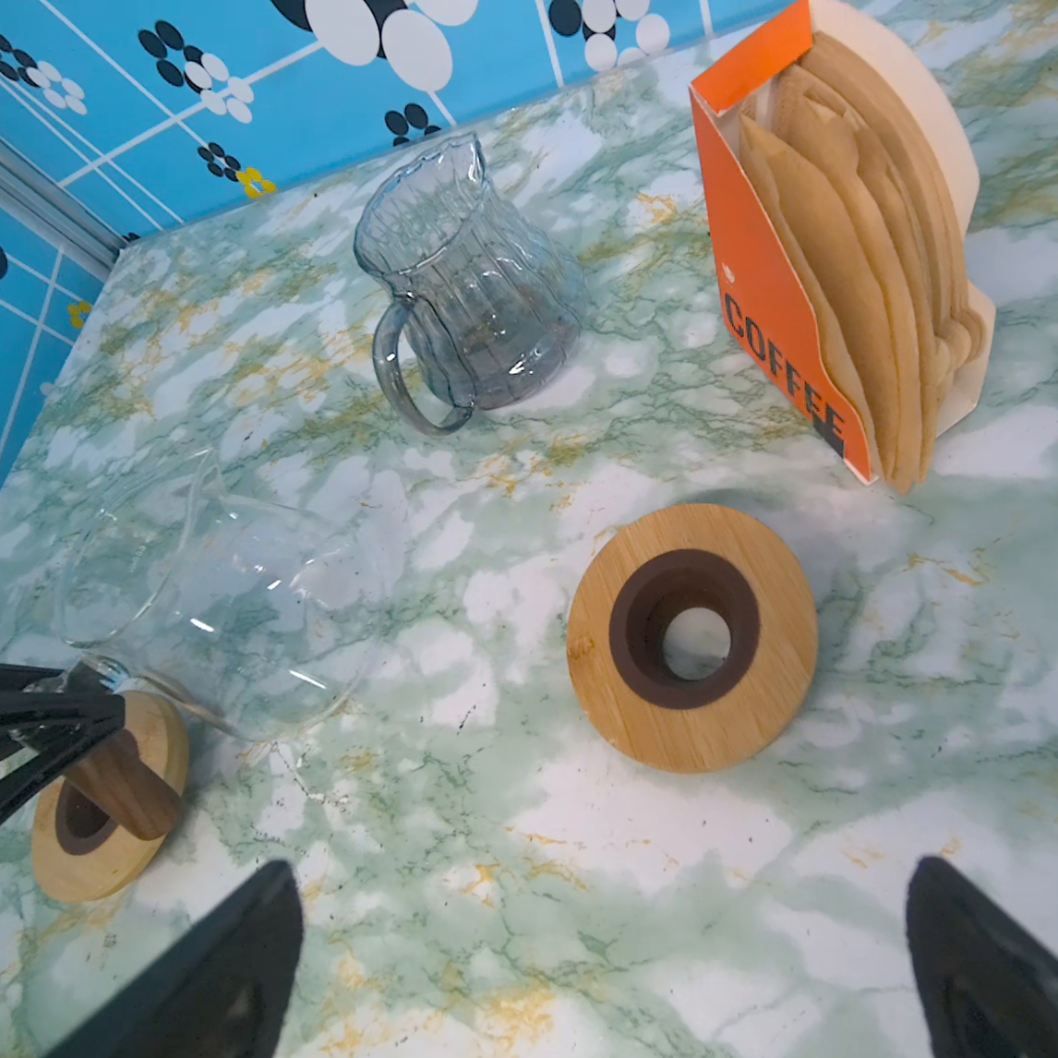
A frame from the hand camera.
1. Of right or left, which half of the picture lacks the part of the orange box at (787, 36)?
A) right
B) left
B) left
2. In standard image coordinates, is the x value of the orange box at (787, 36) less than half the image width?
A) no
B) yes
A) no
